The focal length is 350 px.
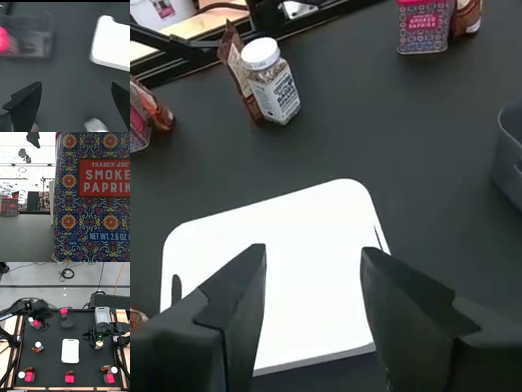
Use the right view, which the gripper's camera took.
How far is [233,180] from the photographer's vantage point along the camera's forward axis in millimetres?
449

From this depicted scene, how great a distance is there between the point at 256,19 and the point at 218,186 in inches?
12.29

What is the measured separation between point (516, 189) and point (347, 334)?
0.701 feet

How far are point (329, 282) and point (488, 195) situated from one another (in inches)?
7.97

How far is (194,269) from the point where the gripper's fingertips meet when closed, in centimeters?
23.7

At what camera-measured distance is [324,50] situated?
55.8cm

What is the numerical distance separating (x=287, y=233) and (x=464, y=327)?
0.250 metres

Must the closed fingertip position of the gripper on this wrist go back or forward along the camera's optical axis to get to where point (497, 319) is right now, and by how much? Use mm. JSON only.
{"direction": "back", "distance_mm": 42}

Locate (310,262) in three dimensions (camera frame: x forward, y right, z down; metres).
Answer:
(0.292, -0.014, 0.055)

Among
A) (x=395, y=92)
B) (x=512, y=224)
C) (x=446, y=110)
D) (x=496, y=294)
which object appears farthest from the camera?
(x=395, y=92)

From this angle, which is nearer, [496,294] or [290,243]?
[290,243]

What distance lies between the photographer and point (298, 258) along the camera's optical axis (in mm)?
296

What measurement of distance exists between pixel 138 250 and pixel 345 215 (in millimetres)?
281

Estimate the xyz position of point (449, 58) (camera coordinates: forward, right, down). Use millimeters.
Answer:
(497, 164, -186)

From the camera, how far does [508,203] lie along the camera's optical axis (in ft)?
1.225

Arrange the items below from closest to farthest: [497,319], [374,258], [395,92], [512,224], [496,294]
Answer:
[497,319] → [374,258] → [496,294] → [512,224] → [395,92]

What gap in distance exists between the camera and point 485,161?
403 millimetres

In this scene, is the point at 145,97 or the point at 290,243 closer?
the point at 290,243

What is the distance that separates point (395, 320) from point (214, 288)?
0.138 feet

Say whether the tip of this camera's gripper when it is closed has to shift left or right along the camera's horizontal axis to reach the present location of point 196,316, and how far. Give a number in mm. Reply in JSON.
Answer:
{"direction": "left", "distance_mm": 20}

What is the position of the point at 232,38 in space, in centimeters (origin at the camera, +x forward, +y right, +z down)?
(43.0, -11.7, -19.7)

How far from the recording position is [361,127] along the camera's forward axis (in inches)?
18.08

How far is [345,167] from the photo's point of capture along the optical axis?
0.431 metres

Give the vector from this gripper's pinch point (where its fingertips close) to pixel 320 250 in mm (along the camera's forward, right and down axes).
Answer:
(186, -3, 26)

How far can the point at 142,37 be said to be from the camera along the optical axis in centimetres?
53.5

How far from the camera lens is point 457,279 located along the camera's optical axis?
341mm

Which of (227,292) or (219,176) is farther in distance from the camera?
(219,176)
